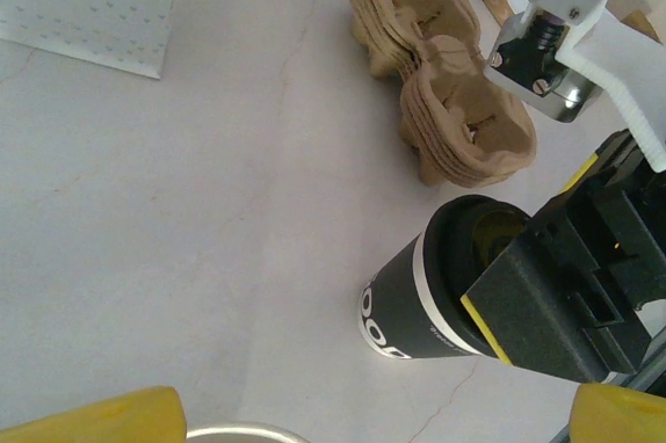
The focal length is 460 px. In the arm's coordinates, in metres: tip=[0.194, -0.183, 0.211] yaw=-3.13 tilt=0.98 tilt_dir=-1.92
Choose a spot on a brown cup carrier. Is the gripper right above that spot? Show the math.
Brown cup carrier: pixel (470, 131)
Spot straight below the gripper: (210, 436)
Gap right in the image ~ 0.185 m
Gap up in the image ~ 0.252 m
Image right, in the arm's axes = (cos(yaw), sin(yaw)) = (cos(-3.13), sin(-3.13)) = (-1.000, -0.012)
Image up, in the arm's axes = (-sin(yaw), cos(yaw)) = (0.012, -1.000)
Move = gap right * image right + gap up * image up = 0.185 * (-1.000, -0.012) + 0.252 * (0.012, -1.000) = (-0.182, -0.254) m
New position = tip + move = (0.194, -0.183) + (-0.182, -0.254) = (0.012, -0.437) m
Distance to move = sqrt((-0.182)**2 + (-0.254)**2) = 0.312 m
Lined up (within 0.02 m)? 0.312 >= 0.02, so no
